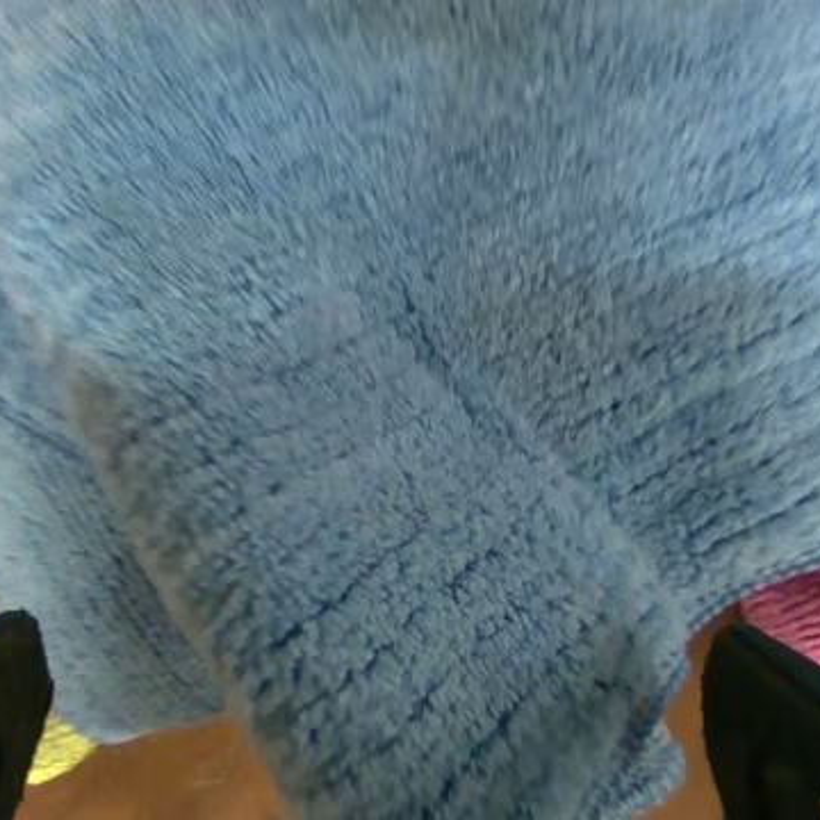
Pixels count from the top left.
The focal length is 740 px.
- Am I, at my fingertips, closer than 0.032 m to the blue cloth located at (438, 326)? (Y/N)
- N
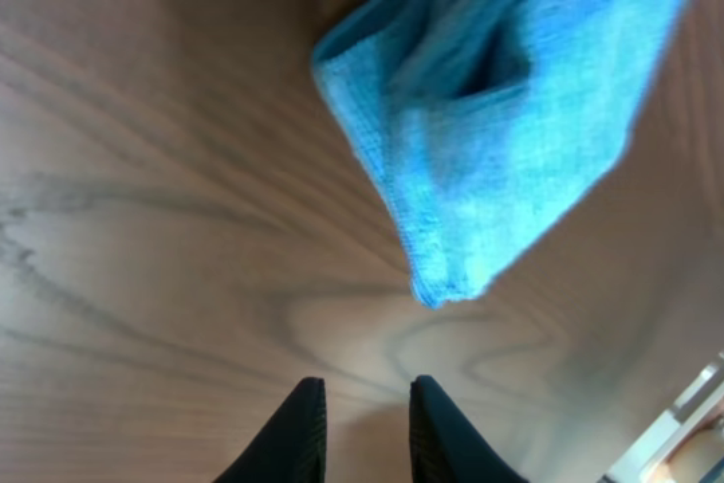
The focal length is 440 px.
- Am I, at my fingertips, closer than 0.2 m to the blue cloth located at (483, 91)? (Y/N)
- Y
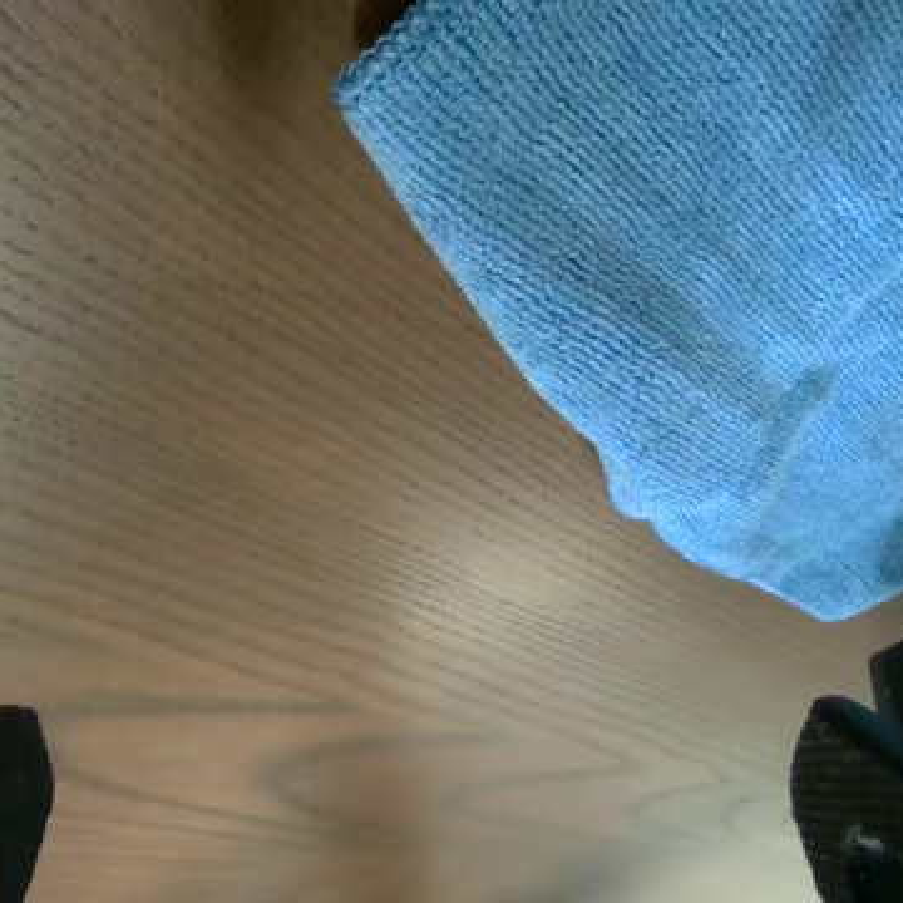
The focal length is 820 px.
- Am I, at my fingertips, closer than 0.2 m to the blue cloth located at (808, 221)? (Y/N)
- Y
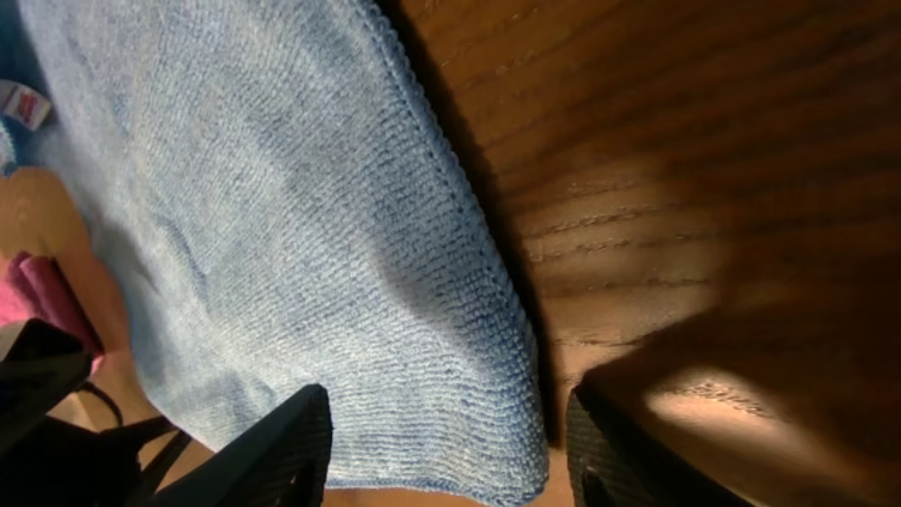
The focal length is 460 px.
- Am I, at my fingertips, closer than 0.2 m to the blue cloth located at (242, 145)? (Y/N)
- Y
